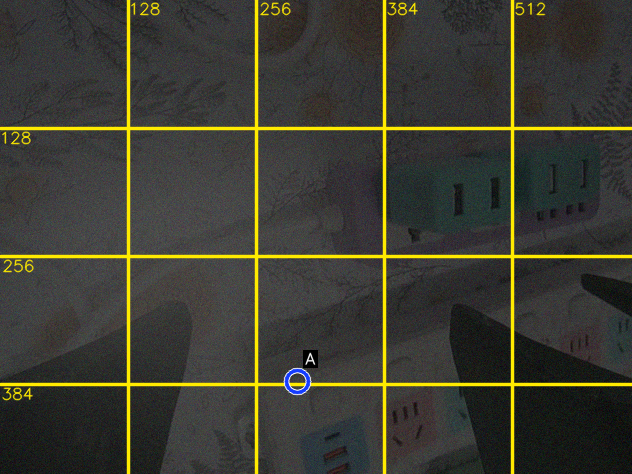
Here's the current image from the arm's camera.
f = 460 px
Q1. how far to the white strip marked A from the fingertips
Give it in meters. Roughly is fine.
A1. Approx. 0.08 m.

